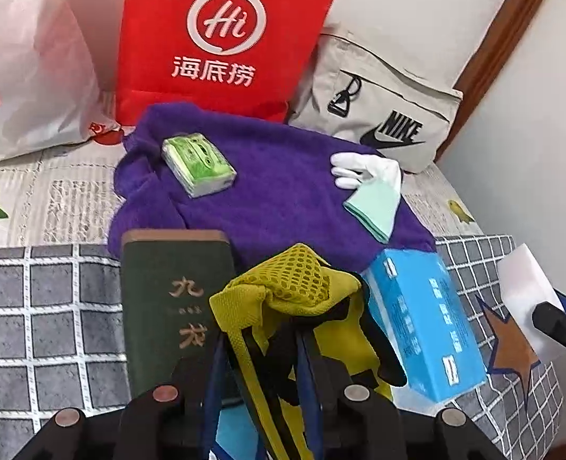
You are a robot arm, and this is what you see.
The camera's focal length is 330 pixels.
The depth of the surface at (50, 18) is 17.8 centimetres.
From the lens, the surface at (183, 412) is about 6.9 centimetres away.
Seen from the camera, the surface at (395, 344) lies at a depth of 28.0 centimetres.
